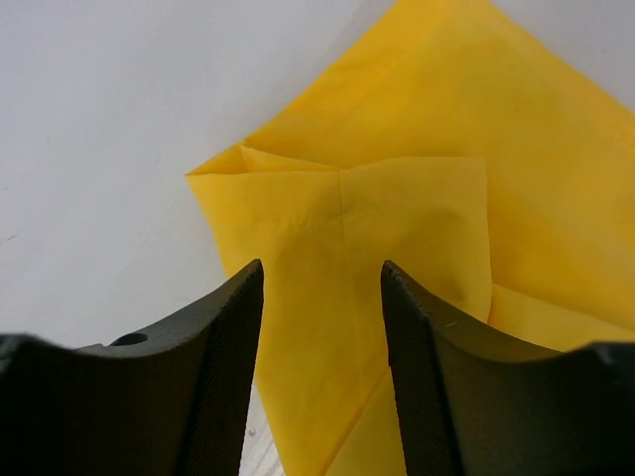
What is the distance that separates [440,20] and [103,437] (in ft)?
0.79

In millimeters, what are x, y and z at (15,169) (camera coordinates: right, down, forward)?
(-204, -30, 244)

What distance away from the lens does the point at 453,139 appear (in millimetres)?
204

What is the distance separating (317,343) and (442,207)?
9.1 cm

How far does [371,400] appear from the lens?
17.7 cm

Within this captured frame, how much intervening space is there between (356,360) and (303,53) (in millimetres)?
180

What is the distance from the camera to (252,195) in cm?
19.4

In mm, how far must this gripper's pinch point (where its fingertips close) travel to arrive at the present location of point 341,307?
49

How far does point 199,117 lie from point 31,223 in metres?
0.13

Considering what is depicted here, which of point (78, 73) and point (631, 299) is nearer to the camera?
point (631, 299)

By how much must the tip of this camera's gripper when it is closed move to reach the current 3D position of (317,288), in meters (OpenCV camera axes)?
(-0.002, 0.018, 0.040)

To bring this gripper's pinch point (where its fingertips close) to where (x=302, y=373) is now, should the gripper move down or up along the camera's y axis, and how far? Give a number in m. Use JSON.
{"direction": "down", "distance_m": 0.059}

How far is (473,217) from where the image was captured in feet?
0.60

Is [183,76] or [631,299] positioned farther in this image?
[183,76]

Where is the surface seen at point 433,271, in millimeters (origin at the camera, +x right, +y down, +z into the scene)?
(52, 26, 183)

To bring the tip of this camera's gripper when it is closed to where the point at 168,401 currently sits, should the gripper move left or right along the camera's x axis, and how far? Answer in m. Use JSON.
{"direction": "left", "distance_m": 0.021}

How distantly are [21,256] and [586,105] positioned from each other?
0.34m

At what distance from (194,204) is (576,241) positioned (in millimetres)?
206

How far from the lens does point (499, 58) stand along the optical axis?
0.681 ft

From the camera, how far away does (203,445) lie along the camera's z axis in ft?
0.21

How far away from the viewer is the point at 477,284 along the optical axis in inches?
6.99

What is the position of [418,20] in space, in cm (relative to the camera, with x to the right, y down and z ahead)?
(5.3, -11.2, 21.8)

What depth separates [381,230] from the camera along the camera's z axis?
0.628ft

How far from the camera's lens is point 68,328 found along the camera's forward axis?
0.21 meters
